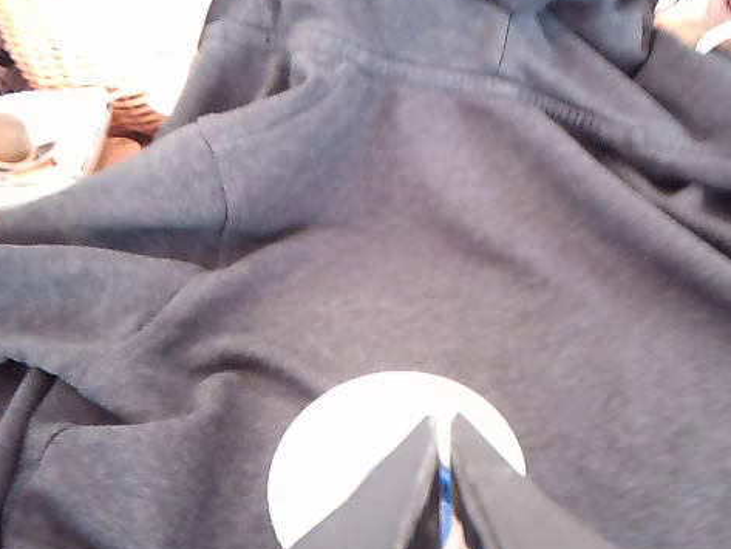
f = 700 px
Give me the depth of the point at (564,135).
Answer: about 436 millimeters
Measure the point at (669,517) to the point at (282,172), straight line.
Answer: about 281 millimeters
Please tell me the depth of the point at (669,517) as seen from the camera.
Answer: about 303 millimeters
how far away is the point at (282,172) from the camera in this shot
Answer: about 429 millimeters
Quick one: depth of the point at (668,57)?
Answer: about 462 millimeters
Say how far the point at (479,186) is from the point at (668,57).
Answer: about 162 millimeters
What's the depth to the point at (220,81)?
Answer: about 463 millimeters
